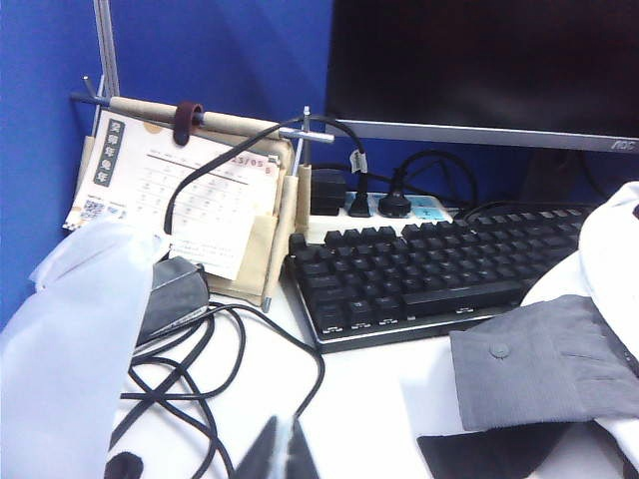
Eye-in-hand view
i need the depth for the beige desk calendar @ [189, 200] 0.398 meters
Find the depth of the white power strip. 0.539 meters
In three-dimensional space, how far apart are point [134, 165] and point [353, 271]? 0.219 meters
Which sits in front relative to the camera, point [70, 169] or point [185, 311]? point [185, 311]
